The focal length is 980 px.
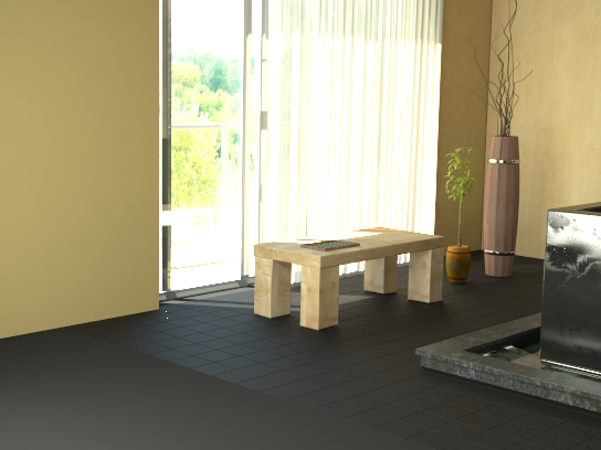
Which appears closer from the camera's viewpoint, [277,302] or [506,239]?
[277,302]

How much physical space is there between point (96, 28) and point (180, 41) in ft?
2.37

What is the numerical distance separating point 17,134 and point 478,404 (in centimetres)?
258

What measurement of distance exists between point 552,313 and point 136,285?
230cm

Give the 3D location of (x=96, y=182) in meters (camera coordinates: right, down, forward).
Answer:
(-1.09, -0.23, 5.22)

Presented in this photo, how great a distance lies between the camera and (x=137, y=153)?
540cm

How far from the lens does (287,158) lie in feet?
20.3

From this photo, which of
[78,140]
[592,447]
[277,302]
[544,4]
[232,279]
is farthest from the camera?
[544,4]

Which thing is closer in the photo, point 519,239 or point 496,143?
point 496,143

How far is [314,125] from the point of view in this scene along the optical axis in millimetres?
6333

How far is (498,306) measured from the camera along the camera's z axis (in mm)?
5896

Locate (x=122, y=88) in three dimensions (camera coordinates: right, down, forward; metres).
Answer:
(-0.96, -0.74, 5.27)

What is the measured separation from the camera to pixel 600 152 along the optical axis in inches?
283

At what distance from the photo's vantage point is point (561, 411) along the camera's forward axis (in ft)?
13.0

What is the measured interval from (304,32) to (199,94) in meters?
0.82

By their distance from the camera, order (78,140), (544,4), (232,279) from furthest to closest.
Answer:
(544,4) > (232,279) > (78,140)

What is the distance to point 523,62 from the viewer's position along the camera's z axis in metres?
7.56

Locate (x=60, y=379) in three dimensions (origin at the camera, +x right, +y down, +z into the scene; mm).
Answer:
(-1044, 674, 4256)

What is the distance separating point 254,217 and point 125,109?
138 cm

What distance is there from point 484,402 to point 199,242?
2.47 metres

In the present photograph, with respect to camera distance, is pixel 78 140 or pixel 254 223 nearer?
pixel 78 140

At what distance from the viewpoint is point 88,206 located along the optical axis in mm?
5207

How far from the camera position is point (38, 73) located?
16.1 ft
